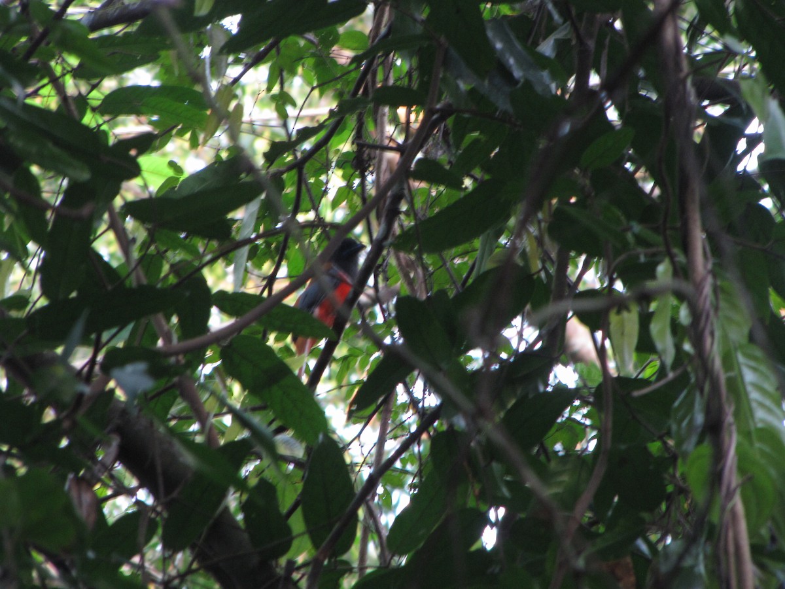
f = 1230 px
From where the camera stands, is the point at [780, 4] or the dark green leaf @ [99, 311] closer? Tell me briefly.
=> The dark green leaf @ [99, 311] is closest.
Find the distance between the point at [69, 263] and the camera. Measure in metres. Tell me briefly.
=> I'd say 1.28 m.
Looking at this photo, what's the depth of the point at [193, 294] (metres)? Tell me briefly.
=> About 1.37 m.
please estimate depth for the point at [195, 291]
Measure in metres. Tell me briefly.
=> Roughly 1.37 m.
Please determine how far apart the point at [69, 263] and the dark green leaf @ [99, 311] are. Measure in metres. Tell me briefly.
=> The distance is about 0.07 m.
